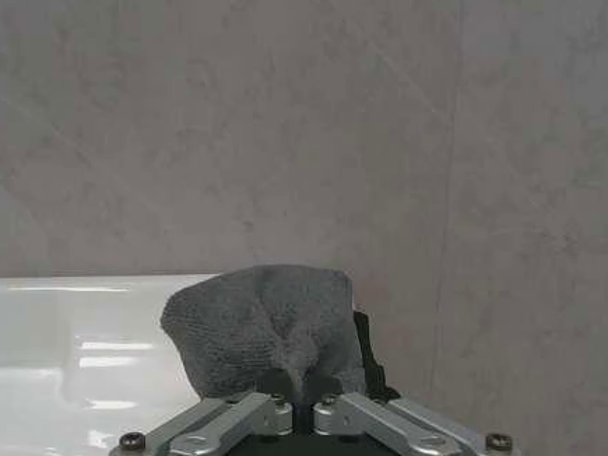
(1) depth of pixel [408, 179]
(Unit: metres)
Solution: 0.424 metres, roughly.
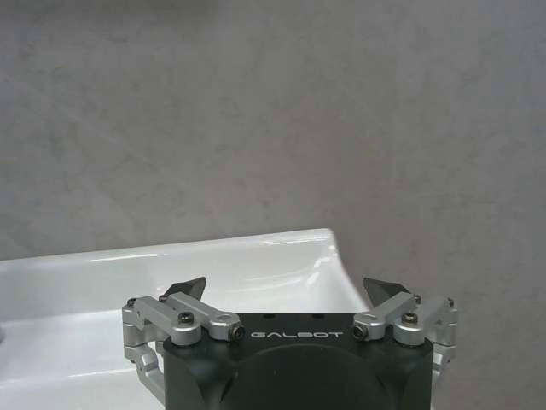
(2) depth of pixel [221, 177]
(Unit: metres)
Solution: 0.380 metres, roughly.
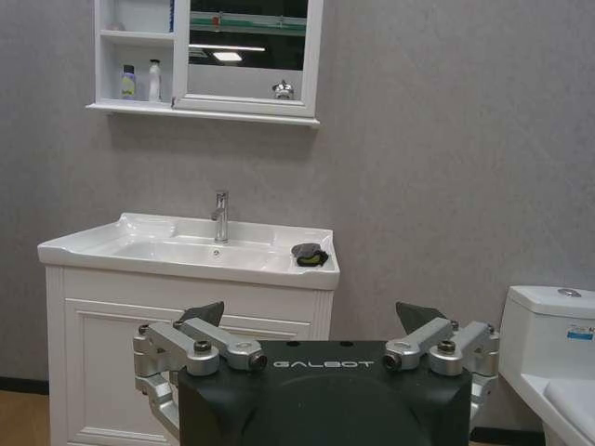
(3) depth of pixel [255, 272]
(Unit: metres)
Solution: 0.900 metres, roughly.
